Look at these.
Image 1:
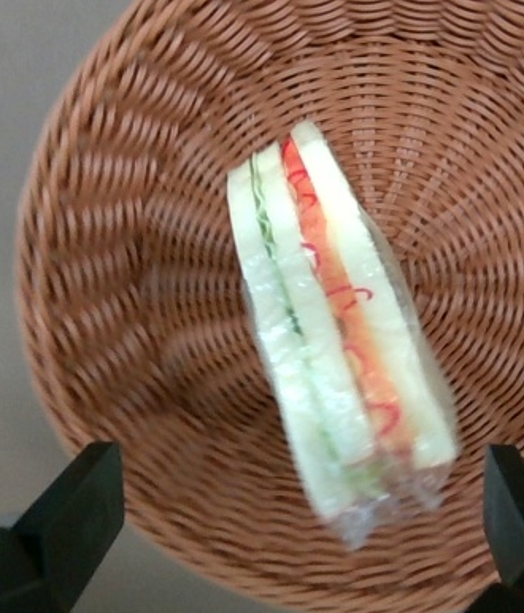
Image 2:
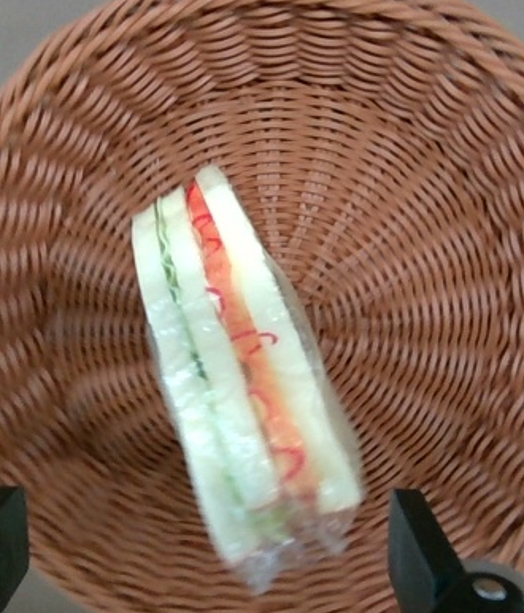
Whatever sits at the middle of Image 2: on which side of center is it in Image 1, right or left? right
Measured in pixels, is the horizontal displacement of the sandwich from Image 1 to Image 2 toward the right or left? left
